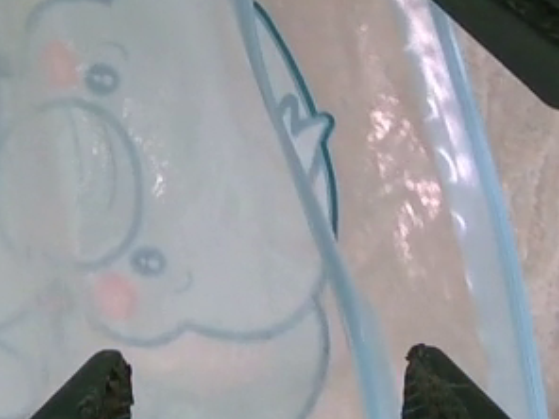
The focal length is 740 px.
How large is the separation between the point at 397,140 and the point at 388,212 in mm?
33

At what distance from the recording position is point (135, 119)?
0.302 metres

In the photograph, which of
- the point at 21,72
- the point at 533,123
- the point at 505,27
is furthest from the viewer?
the point at 533,123

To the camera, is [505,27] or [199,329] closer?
[505,27]

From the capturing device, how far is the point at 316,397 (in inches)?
13.13

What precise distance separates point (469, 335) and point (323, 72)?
0.140m

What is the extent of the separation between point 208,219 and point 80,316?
65mm

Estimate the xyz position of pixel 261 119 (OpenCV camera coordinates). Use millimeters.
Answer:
(-8, -39, 317)

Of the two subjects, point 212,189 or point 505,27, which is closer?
point 505,27

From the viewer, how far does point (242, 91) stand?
314 mm

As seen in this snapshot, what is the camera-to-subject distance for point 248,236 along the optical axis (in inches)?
12.58

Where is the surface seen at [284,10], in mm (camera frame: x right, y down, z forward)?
(2, -87, 317)

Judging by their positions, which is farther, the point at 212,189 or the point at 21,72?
the point at 212,189

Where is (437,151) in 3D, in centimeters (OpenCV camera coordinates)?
(7.2, -2.7, 34.2)

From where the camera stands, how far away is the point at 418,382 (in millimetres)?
92

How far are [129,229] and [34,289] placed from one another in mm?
44

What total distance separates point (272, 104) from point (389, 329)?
0.114 meters

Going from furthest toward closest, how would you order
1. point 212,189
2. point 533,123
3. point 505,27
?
1. point 533,123
2. point 212,189
3. point 505,27

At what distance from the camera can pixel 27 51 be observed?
288 mm

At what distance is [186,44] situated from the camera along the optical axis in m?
0.306

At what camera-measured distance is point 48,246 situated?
0.970ft

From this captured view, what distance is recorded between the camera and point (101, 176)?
0.983ft

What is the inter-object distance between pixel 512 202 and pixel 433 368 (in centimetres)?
28.5
